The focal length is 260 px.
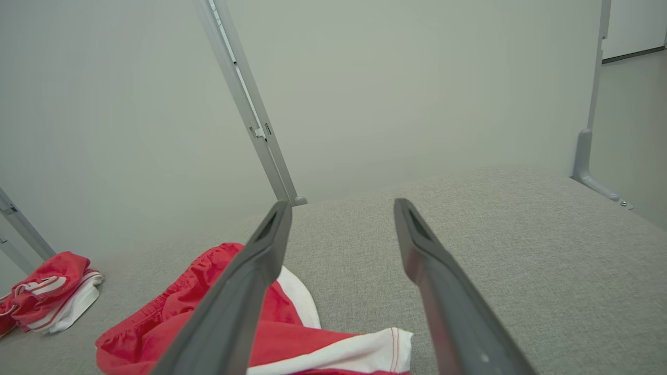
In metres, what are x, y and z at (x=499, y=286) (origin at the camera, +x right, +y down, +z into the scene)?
(0.168, 0.101, 0.256)

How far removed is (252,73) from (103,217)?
0.80m

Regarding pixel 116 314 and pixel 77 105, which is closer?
pixel 116 314

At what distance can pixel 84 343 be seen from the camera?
332mm

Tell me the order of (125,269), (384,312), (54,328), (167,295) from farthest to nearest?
(125,269)
(54,328)
(167,295)
(384,312)

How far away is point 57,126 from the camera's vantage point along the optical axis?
786mm

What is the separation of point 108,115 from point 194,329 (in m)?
1.01

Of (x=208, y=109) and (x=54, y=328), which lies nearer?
(x=54, y=328)

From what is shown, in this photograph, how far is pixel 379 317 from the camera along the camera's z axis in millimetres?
259

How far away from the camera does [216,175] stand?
2.816ft

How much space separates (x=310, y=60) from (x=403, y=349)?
0.71 m

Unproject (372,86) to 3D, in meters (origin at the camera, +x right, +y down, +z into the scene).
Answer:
(0.110, -0.287, 0.727)

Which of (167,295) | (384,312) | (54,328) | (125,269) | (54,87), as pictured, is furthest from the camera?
(54,87)

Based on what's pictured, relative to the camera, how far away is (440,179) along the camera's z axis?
484mm

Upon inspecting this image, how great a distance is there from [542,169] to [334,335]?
46.6 centimetres

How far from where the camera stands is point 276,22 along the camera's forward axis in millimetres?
665

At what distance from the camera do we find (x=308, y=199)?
0.89m

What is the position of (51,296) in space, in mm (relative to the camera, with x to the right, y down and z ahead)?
(-433, 168, 369)

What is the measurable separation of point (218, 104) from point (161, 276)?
525 millimetres

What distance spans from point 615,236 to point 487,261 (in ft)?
0.48

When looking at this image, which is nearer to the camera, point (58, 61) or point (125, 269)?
point (125, 269)

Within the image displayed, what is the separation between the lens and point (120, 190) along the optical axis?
2.900ft

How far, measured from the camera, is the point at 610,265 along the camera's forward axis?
0.24 meters
